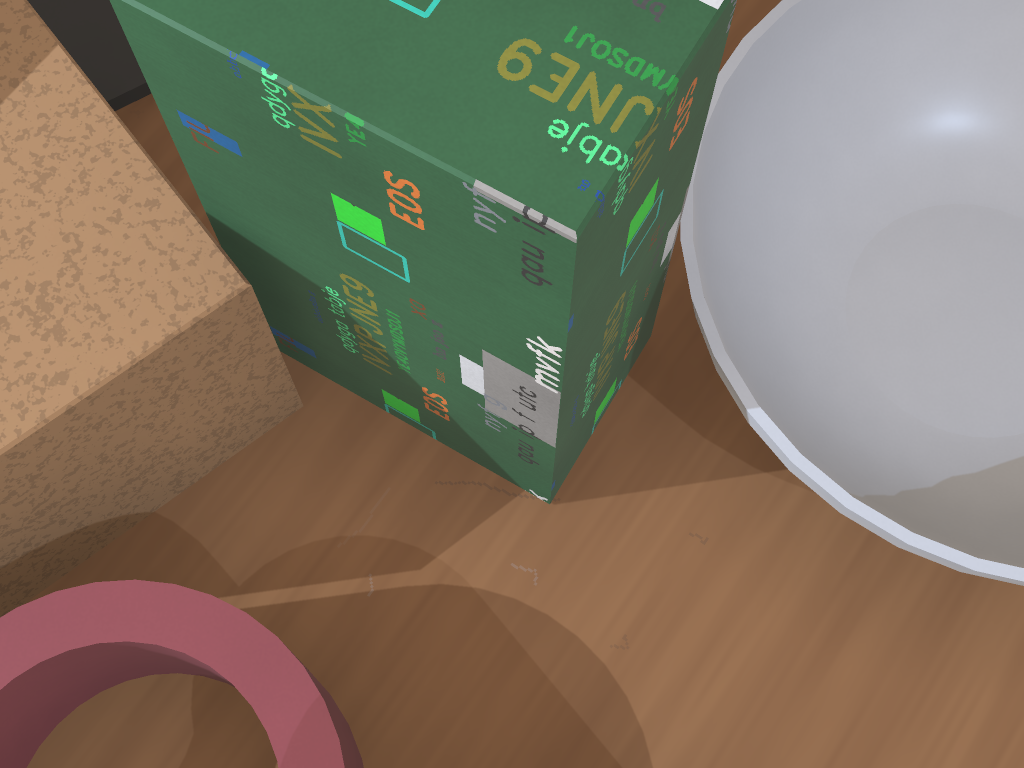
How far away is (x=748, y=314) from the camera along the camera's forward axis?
1.176 feet

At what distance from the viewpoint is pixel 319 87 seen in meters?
0.22

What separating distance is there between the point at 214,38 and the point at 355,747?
0.599 feet

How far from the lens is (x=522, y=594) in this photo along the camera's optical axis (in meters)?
0.35

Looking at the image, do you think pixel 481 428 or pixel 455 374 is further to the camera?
pixel 481 428

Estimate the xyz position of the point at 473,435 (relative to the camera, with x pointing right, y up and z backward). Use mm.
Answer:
(-10, -13, -342)

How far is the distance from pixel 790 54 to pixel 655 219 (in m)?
0.11

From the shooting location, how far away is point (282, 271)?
311 millimetres

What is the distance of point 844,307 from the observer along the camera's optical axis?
377 mm

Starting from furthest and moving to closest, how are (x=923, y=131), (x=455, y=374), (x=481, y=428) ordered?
(x=923, y=131) → (x=481, y=428) → (x=455, y=374)

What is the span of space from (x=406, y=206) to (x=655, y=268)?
0.09 m

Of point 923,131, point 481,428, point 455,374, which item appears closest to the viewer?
point 455,374

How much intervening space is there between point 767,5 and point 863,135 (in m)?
0.06

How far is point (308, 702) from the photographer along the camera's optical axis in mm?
295

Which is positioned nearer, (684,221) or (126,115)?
(684,221)

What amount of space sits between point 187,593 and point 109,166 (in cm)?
9.9

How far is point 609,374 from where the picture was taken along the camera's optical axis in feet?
1.10

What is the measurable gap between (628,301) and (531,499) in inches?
3.20

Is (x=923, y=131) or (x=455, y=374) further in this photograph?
(x=923, y=131)

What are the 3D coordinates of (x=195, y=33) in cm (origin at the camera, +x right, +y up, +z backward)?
(-5.3, 5.9, -22.5)

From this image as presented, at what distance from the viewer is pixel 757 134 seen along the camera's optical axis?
0.36 meters

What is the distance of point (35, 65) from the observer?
0.31 meters

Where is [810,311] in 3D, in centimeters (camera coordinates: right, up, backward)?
(8.4, 2.0, -37.4)
